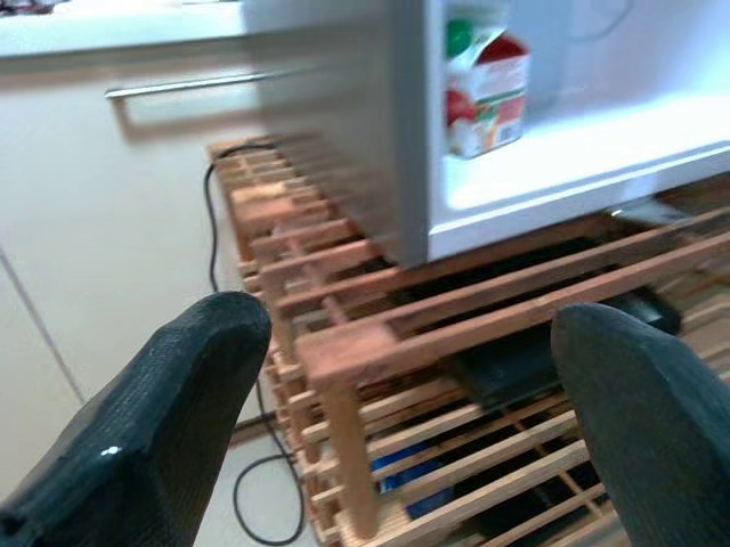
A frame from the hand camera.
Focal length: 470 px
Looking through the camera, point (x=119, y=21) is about 51.9cm away.
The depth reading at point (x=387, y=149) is 27.7cm.
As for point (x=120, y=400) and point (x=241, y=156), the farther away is point (x=241, y=156).
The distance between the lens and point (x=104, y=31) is 51.8cm.
